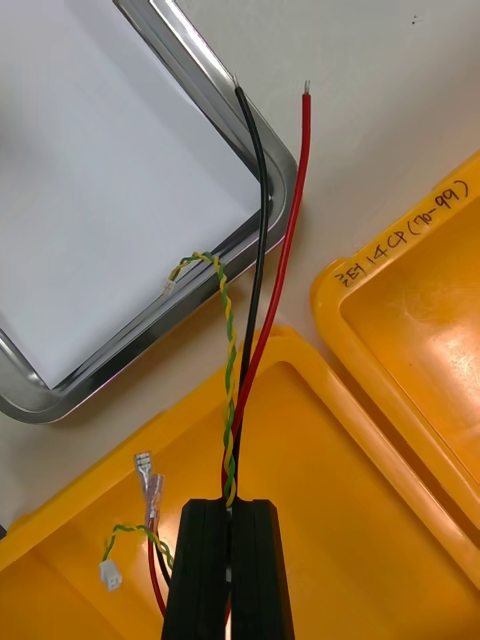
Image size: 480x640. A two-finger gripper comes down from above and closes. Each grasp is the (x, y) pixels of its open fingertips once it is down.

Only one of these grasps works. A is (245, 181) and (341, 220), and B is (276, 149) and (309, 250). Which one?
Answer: A

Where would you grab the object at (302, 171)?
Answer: [[269, 189], [319, 200]]

